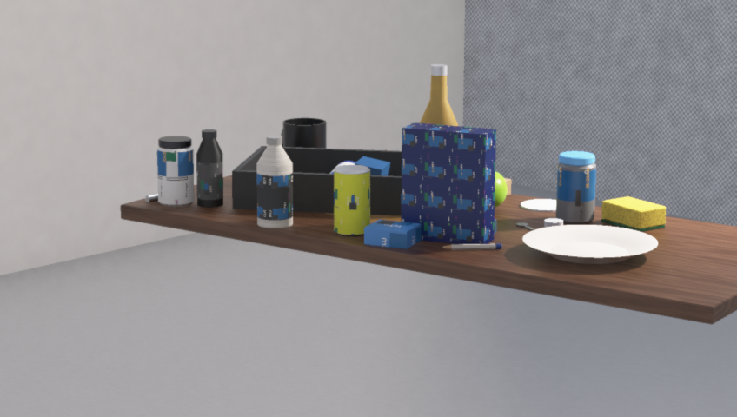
**Question:** What's the length of the vector from the bottle at x=209, y=171 to the can at x=351, y=200?
**Answer:** 1.2 feet

**Question:** Please tell me the depth of the bottle at x=209, y=171 as seen from the camera.
**Answer:** 11.3 feet

**Question:** How far off is the jar at x=575, y=188 from whoever took this picture?
**Answer:** 10.9 feet

**Question:** Please report the distance between the lens and the spot at pixel x=286, y=201.
**Answer:** 10.8 feet

**Question:** which one is more distant the spot at pixel x=675, y=348 or the spot at pixel x=607, y=300
**Answer:** the spot at pixel x=675, y=348

**Question:** For this image, determine the depth of the can at x=351, y=200.
**Answer:** 10.6 feet

**Question:** I need to know which is nearer the camera, the box at x=393, y=234 or the spot at pixel x=307, y=17.
**Answer:** the box at x=393, y=234

**Question:** How far away does the spot at pixel x=254, y=179 sit from the point where this was shot?
**Answer:** 11.3 feet

